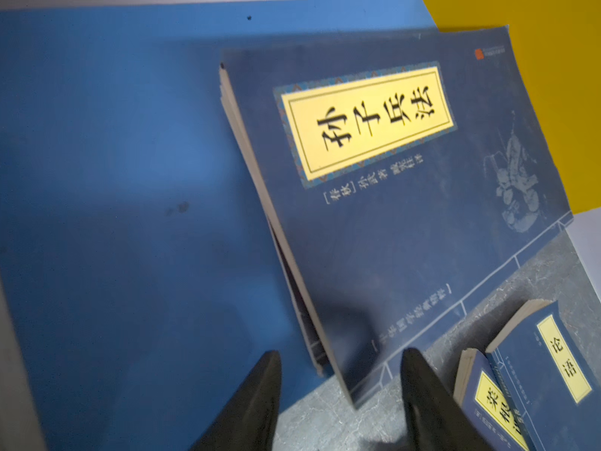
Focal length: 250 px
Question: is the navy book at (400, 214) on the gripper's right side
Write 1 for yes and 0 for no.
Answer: 1

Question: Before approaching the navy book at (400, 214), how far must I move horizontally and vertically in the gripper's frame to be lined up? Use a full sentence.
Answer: To line the gripper up with the navy book at (400, 214) in its own frame, it should move 0.033m right and 0.036m up.

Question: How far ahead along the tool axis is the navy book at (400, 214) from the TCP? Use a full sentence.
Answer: For the fingertips to be even with the navy book at (400, 214), the arm must advance 0.050m.

